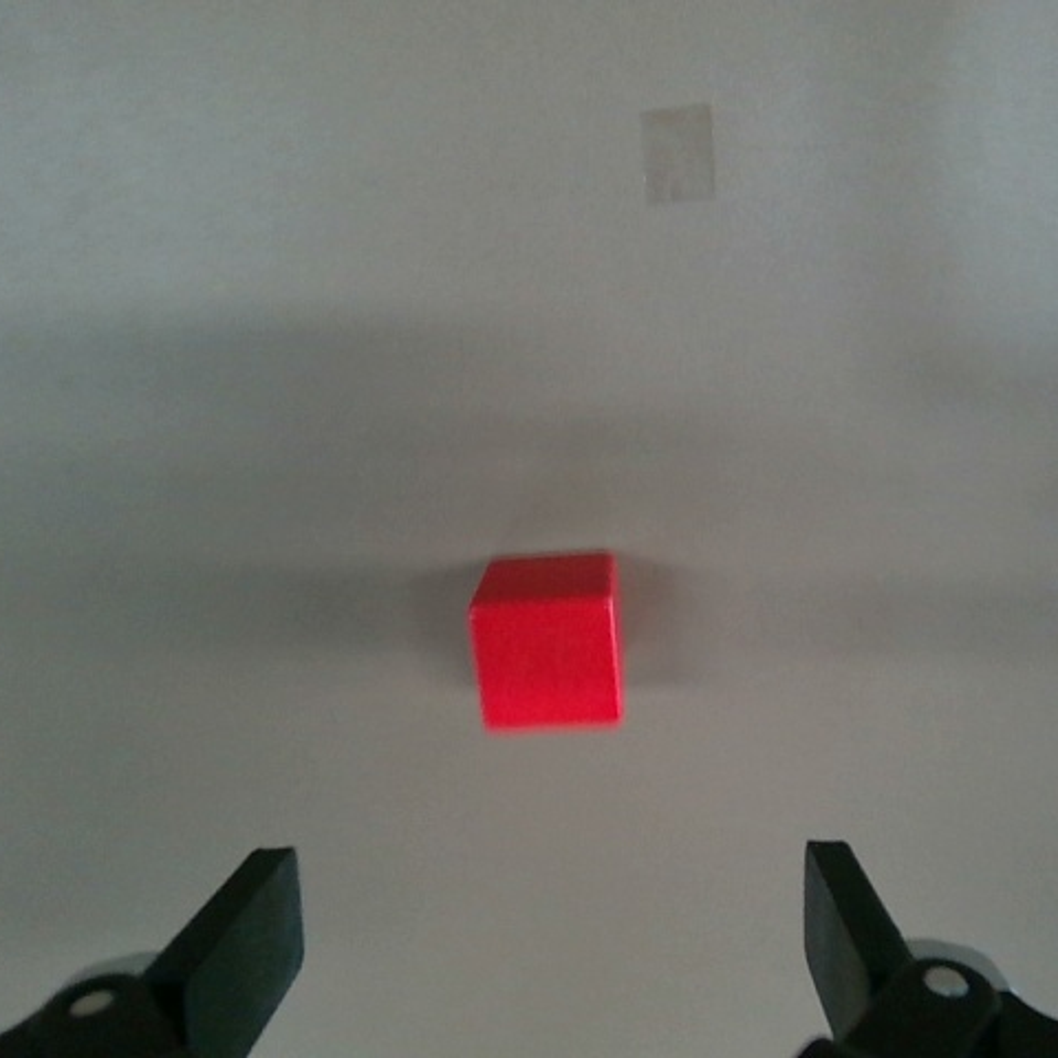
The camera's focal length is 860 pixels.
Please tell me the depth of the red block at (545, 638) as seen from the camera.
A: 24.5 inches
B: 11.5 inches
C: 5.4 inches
B
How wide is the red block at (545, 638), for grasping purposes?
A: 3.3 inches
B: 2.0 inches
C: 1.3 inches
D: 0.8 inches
B
